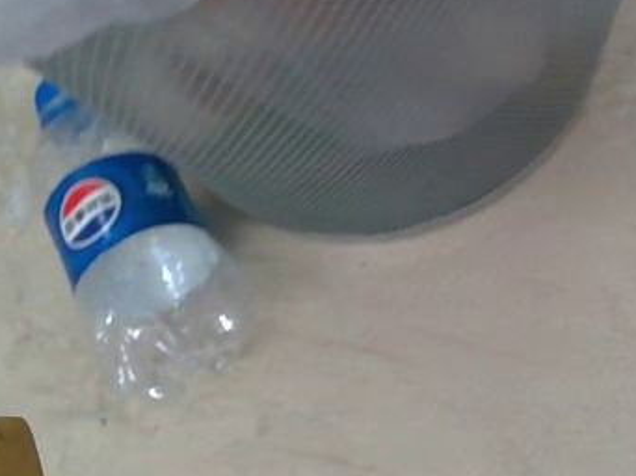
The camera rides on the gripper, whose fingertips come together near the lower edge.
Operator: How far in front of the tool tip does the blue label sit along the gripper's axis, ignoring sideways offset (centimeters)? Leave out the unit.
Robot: 17.4
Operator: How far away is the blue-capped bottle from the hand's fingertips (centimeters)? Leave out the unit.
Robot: 18.8
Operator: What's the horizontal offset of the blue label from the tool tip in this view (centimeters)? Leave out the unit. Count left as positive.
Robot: 11.0
